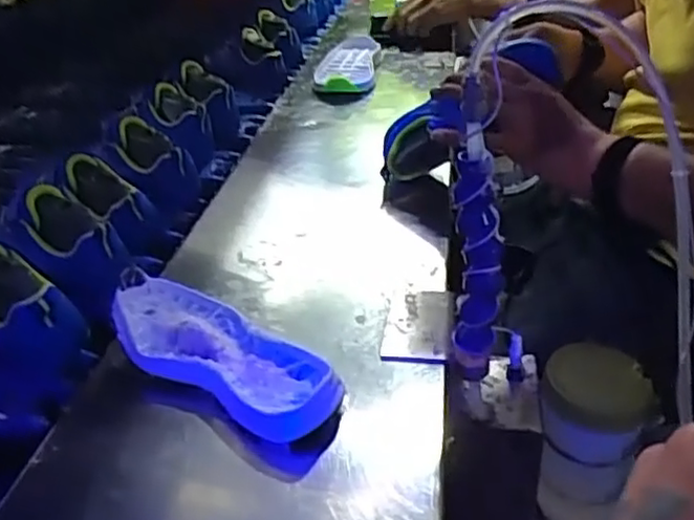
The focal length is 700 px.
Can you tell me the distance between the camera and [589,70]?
80.7cm

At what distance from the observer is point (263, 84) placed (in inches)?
44.30

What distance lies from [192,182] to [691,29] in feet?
1.71

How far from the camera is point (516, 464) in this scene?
52.3 cm

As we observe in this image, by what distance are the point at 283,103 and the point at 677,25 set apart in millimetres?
508

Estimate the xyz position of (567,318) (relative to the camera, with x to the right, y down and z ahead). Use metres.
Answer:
(0.209, 0.055, 0.663)

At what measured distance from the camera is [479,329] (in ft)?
1.50

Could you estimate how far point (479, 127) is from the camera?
0.41 meters

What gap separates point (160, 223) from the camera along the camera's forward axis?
711 millimetres

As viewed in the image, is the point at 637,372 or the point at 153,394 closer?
the point at 153,394

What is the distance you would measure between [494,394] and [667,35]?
415 mm

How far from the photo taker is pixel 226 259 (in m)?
0.61

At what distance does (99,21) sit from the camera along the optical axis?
4.881 ft

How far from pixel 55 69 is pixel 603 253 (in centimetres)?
103.3

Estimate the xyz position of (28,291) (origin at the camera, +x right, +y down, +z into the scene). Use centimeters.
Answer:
(-22.9, 2.3, 50.4)

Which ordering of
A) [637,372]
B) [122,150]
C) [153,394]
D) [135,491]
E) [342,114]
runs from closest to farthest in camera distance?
[135,491] < [153,394] < [637,372] < [122,150] < [342,114]

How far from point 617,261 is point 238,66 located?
72.1cm

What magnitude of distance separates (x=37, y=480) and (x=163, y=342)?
0.376 ft

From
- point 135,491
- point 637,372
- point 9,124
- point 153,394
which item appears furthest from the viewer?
point 9,124

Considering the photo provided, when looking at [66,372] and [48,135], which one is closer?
[66,372]

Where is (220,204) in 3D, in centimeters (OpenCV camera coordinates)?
(-12.6, -5.5, 69.8)

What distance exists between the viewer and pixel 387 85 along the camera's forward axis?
104.0 centimetres

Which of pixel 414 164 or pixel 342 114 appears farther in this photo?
pixel 342 114
